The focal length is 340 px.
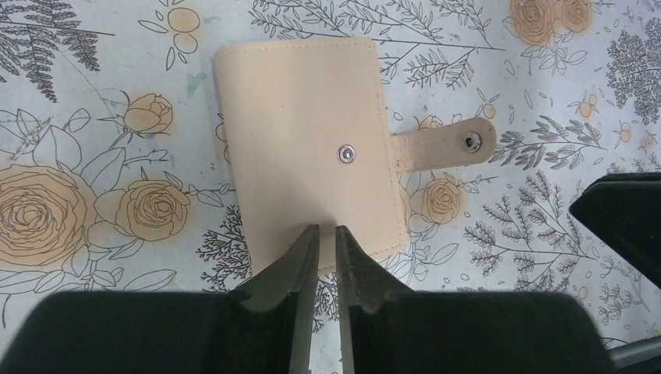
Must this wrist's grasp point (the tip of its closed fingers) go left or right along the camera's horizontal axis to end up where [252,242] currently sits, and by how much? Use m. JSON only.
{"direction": "left", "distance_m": 0.033}

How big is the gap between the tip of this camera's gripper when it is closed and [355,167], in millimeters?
33

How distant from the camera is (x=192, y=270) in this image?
0.478 ft

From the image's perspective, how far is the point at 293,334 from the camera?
65 millimetres

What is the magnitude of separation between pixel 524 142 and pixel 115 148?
0.23 m

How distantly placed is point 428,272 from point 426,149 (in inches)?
2.74

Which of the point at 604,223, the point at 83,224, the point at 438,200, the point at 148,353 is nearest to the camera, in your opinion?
the point at 148,353

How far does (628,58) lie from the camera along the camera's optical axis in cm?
25.1

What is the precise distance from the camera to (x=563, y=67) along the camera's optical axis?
22.7cm

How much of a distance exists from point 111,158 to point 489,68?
8.20 inches

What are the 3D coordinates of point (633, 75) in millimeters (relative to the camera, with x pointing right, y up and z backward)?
(230, 88, -253)

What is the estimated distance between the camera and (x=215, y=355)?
0.105ft

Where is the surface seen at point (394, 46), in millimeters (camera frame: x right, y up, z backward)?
(33, 78, -180)

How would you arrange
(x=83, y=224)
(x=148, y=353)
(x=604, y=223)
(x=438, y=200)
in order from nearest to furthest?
(x=148, y=353) < (x=604, y=223) < (x=83, y=224) < (x=438, y=200)

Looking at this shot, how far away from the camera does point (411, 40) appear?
0.18 metres

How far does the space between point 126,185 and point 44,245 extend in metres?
0.04

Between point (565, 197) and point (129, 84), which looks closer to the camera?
point (129, 84)

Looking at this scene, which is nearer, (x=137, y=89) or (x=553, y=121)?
(x=137, y=89)

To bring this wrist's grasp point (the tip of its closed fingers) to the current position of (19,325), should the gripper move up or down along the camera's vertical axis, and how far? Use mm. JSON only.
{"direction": "down", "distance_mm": 32}

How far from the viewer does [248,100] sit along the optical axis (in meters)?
0.14

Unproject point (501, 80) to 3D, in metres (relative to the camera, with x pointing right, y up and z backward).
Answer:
(0.106, 0.069, -0.207)

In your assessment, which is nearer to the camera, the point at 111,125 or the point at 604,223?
the point at 604,223

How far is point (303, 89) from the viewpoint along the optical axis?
14.9 centimetres

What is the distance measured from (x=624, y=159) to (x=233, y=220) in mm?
286

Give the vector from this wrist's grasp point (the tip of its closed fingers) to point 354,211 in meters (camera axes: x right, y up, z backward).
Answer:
(0.012, 0.009, -0.008)

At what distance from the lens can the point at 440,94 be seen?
19.1cm
